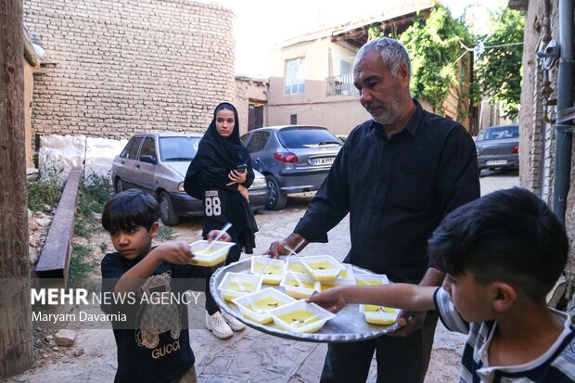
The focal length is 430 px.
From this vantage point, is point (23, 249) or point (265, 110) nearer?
point (23, 249)

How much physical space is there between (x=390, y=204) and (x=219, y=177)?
8.09 feet

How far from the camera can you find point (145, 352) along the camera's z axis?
6.14 feet

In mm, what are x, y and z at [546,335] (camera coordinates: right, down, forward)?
(652, 362, 1083)

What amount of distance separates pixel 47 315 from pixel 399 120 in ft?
11.5

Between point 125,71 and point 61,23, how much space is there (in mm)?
2038

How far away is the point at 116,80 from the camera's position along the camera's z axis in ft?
41.7

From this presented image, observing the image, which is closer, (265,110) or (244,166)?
(244,166)

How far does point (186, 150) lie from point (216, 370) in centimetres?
581

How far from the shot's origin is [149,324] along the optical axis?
190 cm

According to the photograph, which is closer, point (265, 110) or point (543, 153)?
point (543, 153)

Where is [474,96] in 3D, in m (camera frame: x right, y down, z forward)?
(8.82, -4.47, 20.33)

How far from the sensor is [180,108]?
13.5 m

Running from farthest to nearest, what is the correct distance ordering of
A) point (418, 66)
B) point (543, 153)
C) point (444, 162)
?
point (418, 66)
point (543, 153)
point (444, 162)

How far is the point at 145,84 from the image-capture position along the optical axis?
42.6 ft

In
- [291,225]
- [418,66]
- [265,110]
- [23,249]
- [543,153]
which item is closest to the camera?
[23,249]

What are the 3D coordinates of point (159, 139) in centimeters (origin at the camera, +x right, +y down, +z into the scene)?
(-253, -102, 849)

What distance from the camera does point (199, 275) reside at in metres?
2.06

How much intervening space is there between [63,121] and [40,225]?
7.43 metres

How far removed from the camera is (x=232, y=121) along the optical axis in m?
4.29

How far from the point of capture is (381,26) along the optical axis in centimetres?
1758

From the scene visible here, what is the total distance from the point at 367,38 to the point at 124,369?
18.7m

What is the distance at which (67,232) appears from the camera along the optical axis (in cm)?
481
